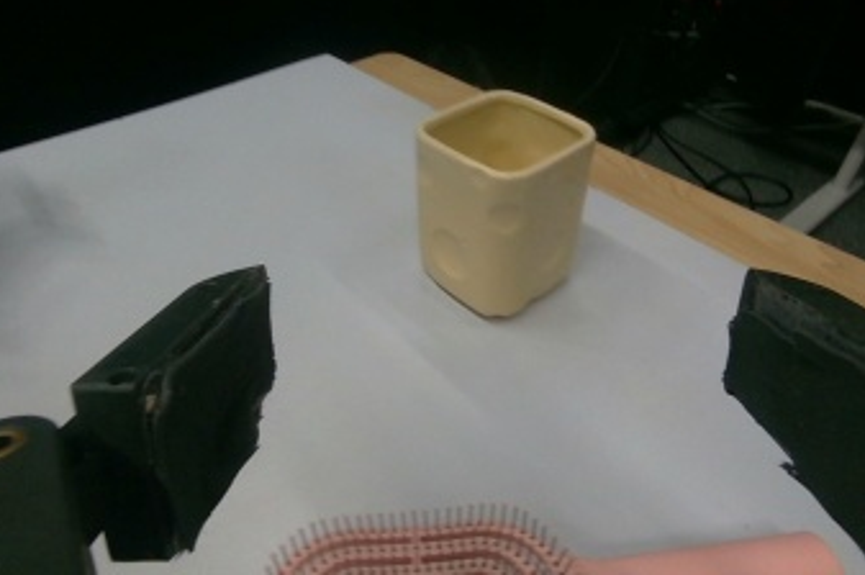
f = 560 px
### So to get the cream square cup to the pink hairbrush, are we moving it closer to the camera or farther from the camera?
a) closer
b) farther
a

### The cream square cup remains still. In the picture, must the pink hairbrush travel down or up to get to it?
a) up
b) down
a

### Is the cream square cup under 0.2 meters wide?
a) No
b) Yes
b

